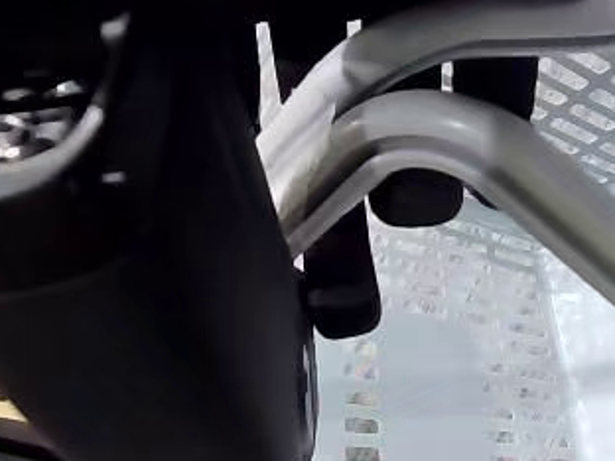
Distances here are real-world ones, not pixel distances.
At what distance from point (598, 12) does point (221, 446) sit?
0.074 metres

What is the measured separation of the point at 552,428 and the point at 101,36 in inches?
13.61

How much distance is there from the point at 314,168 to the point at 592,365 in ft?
1.039

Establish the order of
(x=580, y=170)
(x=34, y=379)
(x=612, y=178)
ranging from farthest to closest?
(x=612, y=178), (x=580, y=170), (x=34, y=379)

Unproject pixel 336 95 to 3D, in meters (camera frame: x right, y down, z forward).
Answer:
(0.004, -0.019, 0.082)

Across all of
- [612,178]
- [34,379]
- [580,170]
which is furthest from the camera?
[612,178]

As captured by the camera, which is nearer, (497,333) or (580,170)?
(580,170)

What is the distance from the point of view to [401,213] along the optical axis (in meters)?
0.127

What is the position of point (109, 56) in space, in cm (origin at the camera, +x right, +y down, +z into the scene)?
(-1.7, -1.5, 5.0)

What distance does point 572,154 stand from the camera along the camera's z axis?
0.940ft

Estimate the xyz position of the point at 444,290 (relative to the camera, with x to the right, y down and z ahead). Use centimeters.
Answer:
(7.8, 3.3, 34.5)

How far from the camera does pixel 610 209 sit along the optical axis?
82 millimetres

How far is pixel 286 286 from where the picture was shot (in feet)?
0.257

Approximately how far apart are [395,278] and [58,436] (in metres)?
0.279

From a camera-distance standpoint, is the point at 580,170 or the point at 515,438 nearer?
the point at 580,170

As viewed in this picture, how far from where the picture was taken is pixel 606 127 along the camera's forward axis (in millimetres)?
271

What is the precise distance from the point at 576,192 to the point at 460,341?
0.267 m

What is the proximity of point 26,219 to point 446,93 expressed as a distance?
5.9cm

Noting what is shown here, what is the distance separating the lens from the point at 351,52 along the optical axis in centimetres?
7.8

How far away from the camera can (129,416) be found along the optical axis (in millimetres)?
66

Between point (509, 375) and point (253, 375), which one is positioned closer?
point (253, 375)

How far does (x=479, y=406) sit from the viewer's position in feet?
1.063

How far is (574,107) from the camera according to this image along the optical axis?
0.260 metres
